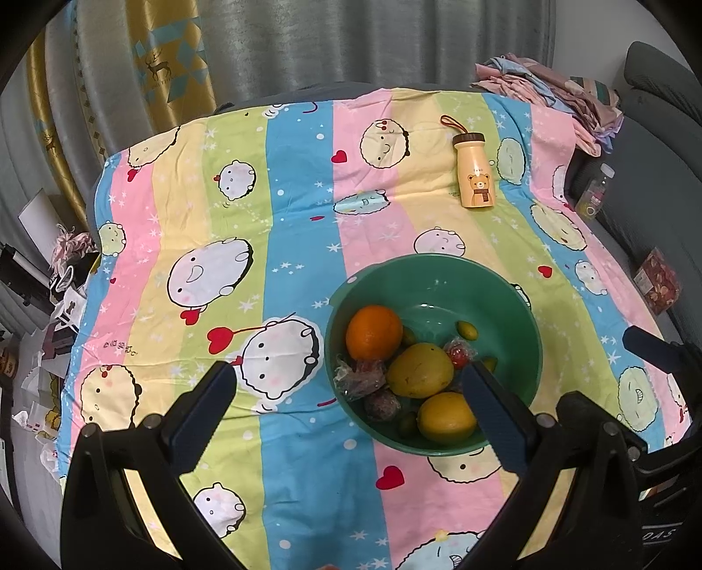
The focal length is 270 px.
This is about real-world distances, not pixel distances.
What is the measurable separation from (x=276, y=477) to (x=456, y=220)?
461 millimetres

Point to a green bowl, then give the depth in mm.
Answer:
(517, 320), 241 mm

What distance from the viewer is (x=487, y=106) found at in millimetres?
429

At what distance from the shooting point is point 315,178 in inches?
18.02

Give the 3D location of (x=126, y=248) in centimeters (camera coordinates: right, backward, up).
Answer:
(-49.7, -43.1, 8.5)

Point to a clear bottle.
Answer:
(595, 193)

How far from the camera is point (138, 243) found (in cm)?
43.7

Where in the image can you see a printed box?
(658, 281)

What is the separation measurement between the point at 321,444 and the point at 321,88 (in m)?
0.636

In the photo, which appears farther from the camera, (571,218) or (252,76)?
(252,76)

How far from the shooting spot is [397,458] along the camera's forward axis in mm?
223

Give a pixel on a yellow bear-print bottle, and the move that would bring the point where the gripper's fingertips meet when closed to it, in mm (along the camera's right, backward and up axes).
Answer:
(474,171), offset (218, -280, 240)

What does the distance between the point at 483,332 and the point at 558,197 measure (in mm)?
527

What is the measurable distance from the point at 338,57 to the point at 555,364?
92.7 centimetres

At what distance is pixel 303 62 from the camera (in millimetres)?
602

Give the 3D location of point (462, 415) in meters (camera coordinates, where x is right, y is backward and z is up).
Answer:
(0.097, -0.203, -0.113)

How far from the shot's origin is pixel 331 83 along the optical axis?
1.632ft

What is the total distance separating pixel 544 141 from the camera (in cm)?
42.9

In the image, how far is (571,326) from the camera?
0.291 m

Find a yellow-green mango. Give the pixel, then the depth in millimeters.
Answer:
[420,370], 233 millimeters

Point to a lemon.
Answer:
(447,416)

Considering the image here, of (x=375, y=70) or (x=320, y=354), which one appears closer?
(x=320, y=354)
